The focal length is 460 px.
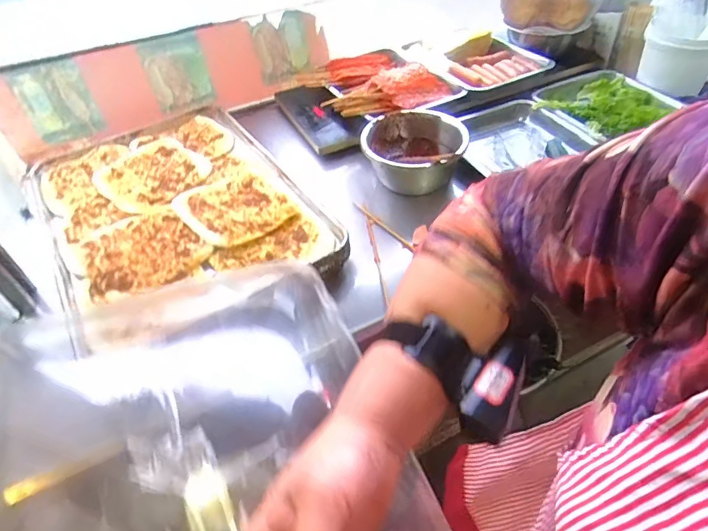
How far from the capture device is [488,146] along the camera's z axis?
94.3cm

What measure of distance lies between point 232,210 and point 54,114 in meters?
0.533

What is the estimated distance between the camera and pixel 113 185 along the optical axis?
35.04 inches

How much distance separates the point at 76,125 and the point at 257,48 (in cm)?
44.1

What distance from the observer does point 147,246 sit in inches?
29.91

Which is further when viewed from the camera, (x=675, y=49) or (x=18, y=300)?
(x=675, y=49)

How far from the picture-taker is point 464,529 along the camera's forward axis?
66.1cm

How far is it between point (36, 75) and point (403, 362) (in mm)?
1043

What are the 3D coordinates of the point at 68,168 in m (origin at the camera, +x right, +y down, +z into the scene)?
(-0.564, -0.193, 0.932)

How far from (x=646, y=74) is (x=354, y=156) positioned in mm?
715

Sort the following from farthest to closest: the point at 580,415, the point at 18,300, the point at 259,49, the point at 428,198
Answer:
the point at 259,49
the point at 428,198
the point at 18,300
the point at 580,415

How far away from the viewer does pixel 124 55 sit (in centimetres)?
100.5

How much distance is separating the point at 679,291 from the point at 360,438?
188 millimetres

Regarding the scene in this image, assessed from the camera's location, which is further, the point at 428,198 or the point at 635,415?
the point at 428,198

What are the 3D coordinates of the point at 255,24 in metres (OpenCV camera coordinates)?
(-0.228, -0.560, 1.066)

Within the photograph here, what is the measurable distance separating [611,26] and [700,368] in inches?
50.38

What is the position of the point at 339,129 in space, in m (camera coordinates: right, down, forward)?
(-0.032, -0.303, 1.017)

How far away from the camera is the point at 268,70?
3.727 feet

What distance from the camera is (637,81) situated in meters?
1.058

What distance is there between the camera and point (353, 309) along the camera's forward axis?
788 mm

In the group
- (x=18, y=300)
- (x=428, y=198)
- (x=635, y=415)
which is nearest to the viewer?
(x=635, y=415)

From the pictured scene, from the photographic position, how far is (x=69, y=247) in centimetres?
78.1

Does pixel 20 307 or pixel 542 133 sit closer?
pixel 20 307
